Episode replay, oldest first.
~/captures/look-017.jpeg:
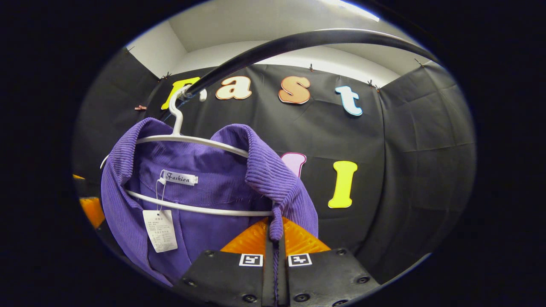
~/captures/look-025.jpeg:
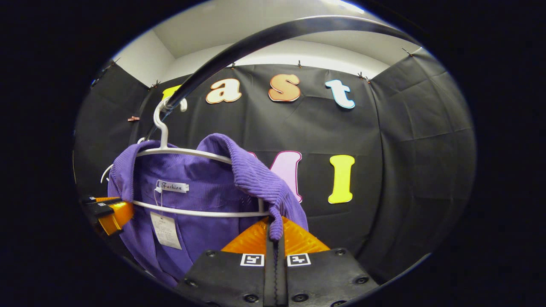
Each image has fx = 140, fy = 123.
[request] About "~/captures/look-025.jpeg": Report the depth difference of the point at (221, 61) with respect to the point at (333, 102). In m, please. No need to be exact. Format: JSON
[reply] {"estimate_m": -0.66}
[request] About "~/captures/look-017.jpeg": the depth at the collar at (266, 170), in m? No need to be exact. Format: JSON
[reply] {"estimate_m": 0.13}
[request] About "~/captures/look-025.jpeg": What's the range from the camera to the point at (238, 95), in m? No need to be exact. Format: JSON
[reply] {"estimate_m": 0.71}
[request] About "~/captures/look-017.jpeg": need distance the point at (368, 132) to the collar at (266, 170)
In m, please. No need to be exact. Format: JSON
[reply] {"estimate_m": 0.90}
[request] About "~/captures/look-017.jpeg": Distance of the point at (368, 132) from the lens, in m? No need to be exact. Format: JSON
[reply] {"estimate_m": 0.74}
